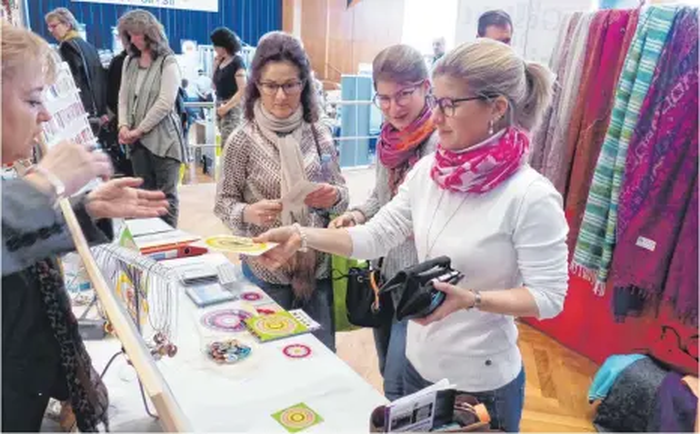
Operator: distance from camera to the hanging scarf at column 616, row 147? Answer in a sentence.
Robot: The camera is separated from the hanging scarf at column 616, row 147 by 3.05 m.
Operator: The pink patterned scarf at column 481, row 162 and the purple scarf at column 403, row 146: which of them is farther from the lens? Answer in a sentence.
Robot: In terms of distance to the camera, between the pink patterned scarf at column 481, row 162 and the purple scarf at column 403, row 146 the larger belongs to the purple scarf.
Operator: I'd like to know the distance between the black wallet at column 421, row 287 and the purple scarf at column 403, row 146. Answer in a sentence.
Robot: From the black wallet at column 421, row 287 to the purple scarf at column 403, row 146 it is 0.70 m.
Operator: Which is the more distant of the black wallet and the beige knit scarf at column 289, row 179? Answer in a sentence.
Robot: Ranking the black wallet and the beige knit scarf at column 289, row 179 by depth, the farther comes out as the beige knit scarf.
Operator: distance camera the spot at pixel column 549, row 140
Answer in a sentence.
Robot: Relative to the camera, the spot at pixel column 549, row 140 sits at a depth of 3.38 m.
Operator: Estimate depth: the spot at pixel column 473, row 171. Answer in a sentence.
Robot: From the lens, the spot at pixel column 473, row 171 is about 1.86 m away.
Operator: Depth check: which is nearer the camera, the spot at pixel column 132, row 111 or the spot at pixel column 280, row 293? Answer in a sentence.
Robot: In the depth comparison of the spot at pixel column 132, row 111 and the spot at pixel column 280, row 293, the closer one is the spot at pixel column 280, row 293.
